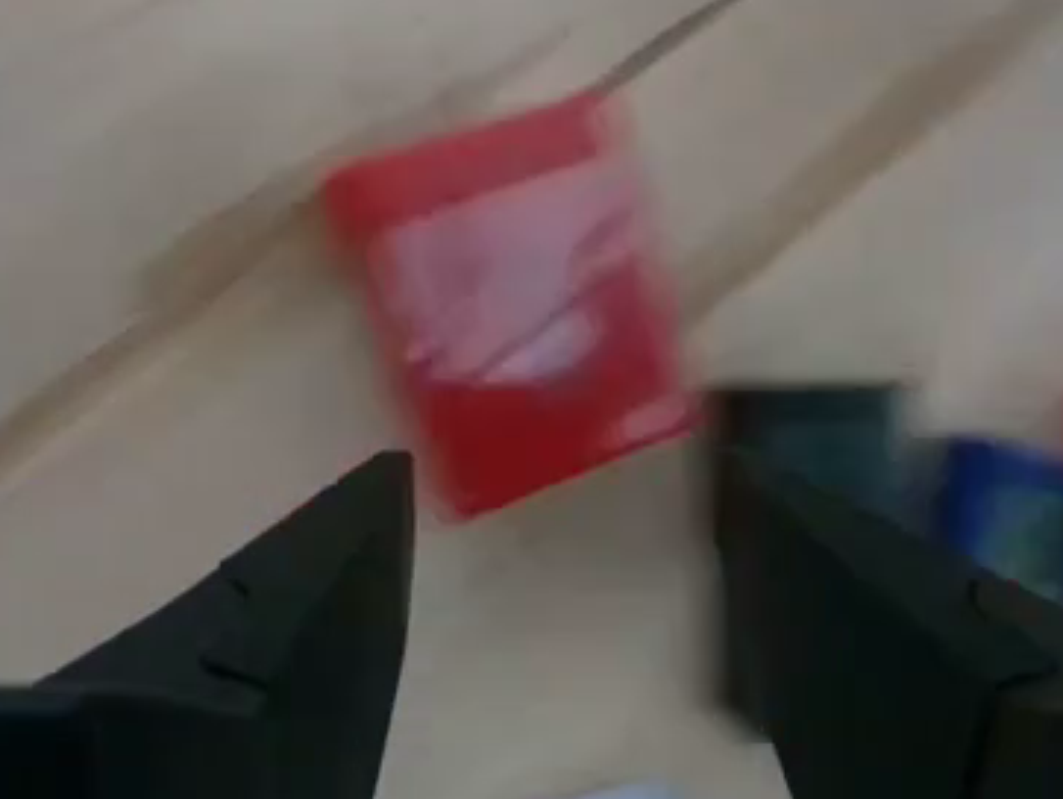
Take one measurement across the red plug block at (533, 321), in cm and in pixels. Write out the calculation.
Actual size ≈ 5.5 cm
Edge pixels: (459, 134), (590, 464)
Apparent size = √((590 - 459)² + (464 - 134)²) = 355 px
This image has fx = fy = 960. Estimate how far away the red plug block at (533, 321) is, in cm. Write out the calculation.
Depth = focal length × actual size / apparent size = 960 × 5.5 / 355 = 14.9 cm
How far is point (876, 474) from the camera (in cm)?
17.3
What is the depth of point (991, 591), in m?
0.07
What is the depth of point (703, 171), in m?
0.18
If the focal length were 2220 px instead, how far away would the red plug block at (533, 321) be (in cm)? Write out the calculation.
Depth = focal length × actual size / apparent size = 2220 × 5.5 / 355 = 34.4 cm
